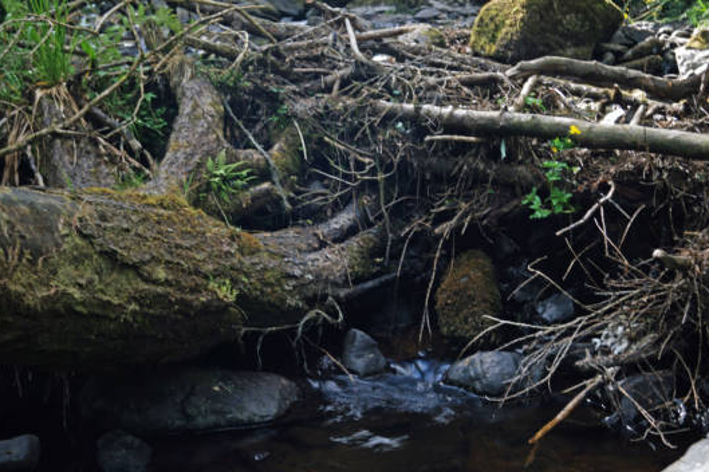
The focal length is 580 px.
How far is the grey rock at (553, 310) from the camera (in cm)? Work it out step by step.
Endpoints: (535, 308), (575, 308)
True size ≈ 30.8 cm
Size in pixels = 575 - 535 = 40 px
Distance from the camera = focal length × true size / size in pixels = 580 × 30.8 / 40 = 446.6 cm
